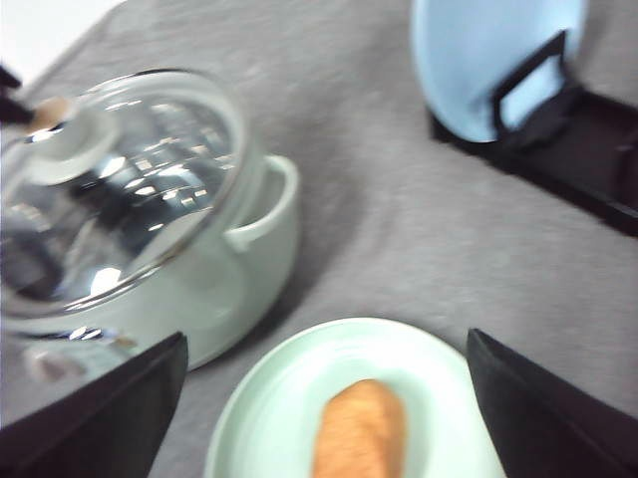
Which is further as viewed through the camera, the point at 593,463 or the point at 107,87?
the point at 107,87

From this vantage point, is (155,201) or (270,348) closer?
(270,348)

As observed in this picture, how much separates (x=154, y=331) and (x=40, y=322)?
0.067m

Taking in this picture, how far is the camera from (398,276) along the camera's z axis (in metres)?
0.386

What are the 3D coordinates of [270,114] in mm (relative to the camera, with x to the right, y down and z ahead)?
(-71, -155, 564)

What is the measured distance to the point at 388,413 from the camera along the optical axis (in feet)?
0.899

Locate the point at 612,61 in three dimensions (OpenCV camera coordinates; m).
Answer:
(0.297, -0.184, 0.470)

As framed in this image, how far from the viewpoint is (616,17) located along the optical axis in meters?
0.510

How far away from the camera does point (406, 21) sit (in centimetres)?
60.8

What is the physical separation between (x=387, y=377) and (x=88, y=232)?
318mm

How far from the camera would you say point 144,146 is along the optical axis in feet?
1.432

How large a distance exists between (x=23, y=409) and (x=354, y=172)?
378 millimetres

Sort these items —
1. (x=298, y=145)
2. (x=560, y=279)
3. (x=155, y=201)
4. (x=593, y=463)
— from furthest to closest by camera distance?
(x=298, y=145) > (x=155, y=201) > (x=560, y=279) > (x=593, y=463)

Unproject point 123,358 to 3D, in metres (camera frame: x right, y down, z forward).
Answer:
(-0.140, 0.083, 0.309)

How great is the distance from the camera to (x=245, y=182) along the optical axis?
1.023 feet

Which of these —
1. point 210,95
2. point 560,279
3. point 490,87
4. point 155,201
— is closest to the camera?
point 560,279

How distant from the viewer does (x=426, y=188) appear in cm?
43.4

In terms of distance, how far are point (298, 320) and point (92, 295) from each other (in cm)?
16.5

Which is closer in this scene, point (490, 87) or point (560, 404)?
point (560, 404)

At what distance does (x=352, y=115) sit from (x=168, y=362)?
1.489 feet

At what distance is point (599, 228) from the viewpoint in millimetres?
365

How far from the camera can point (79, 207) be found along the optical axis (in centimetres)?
43.8

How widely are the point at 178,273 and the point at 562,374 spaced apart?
0.266 metres
